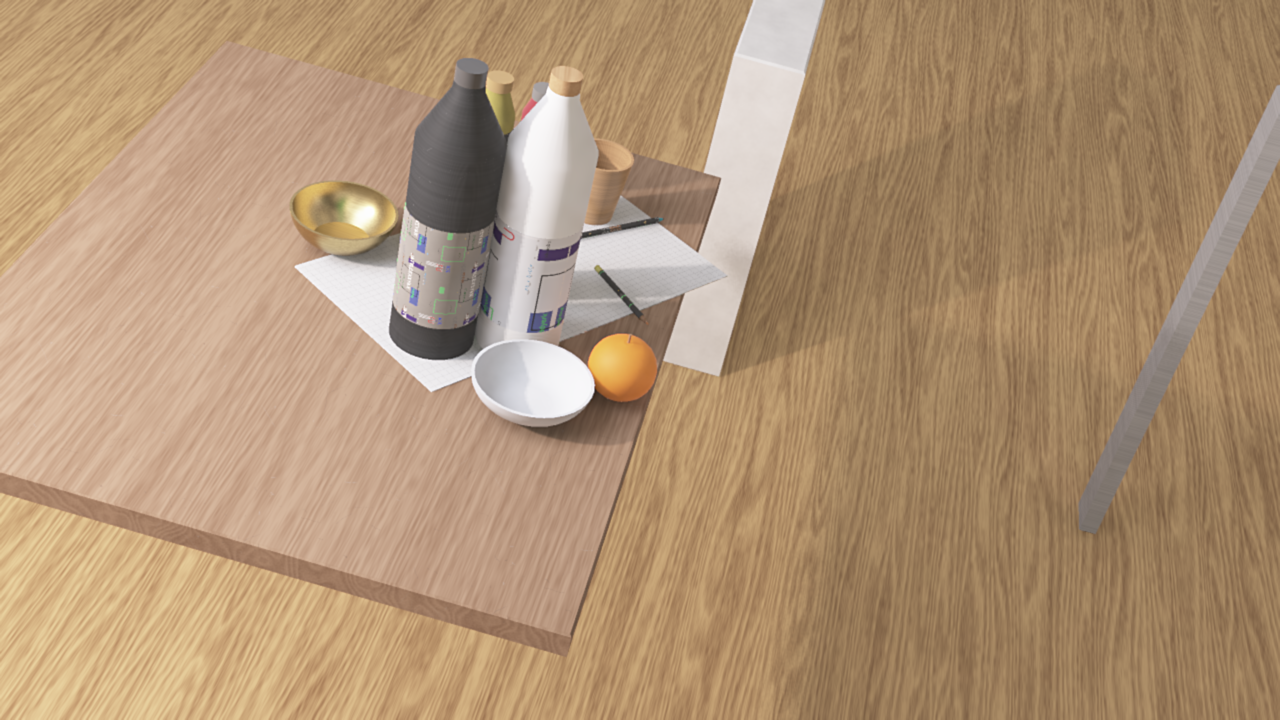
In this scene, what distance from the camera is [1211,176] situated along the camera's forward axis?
4369 millimetres

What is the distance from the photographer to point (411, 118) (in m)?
2.07

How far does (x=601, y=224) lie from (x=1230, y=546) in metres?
1.73

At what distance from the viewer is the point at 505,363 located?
1697 millimetres

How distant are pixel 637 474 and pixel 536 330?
51.51 inches

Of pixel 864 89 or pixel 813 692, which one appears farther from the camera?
pixel 864 89

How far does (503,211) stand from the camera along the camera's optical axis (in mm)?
1637

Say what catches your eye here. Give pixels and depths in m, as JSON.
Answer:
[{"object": "pencil", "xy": [620, 293], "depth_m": 1.848}, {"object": "bottle", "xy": [539, 218], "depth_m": 1.618}]

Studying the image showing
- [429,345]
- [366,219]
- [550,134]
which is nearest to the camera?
[550,134]

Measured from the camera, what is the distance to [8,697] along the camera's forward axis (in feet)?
7.69

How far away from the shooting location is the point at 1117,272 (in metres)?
3.88

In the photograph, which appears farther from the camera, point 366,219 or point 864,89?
point 864,89

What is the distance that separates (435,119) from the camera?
156.6 cm

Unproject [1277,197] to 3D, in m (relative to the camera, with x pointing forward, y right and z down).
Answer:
(4.348, 1.643, -0.419)

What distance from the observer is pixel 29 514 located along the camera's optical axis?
103.32 inches

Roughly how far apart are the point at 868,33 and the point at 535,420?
3.27 m

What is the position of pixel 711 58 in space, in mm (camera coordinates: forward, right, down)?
(4341, 184, -776)

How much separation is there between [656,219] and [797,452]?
122.0 cm
